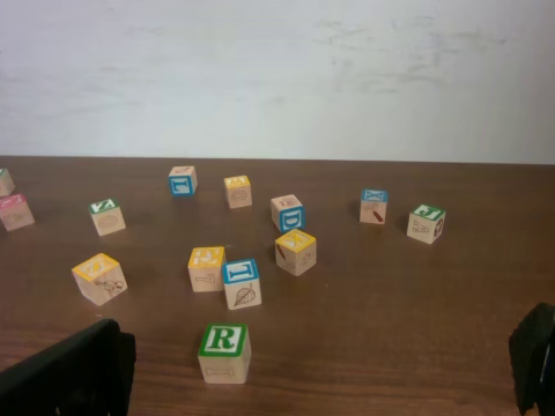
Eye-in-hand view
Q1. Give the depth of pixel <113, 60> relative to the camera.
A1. 58.8 centimetres.

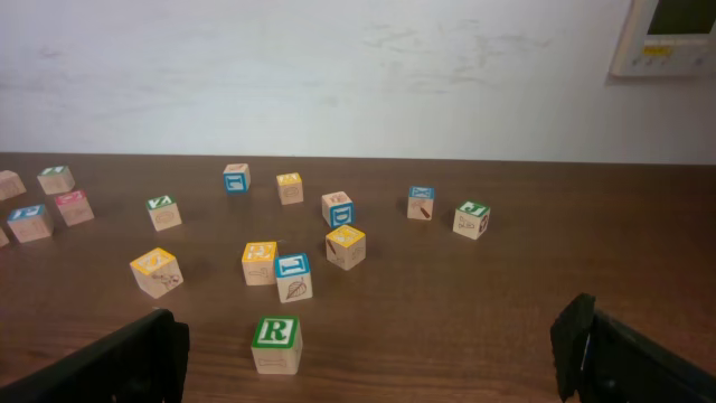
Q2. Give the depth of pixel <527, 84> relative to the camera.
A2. 54.9 centimetres.

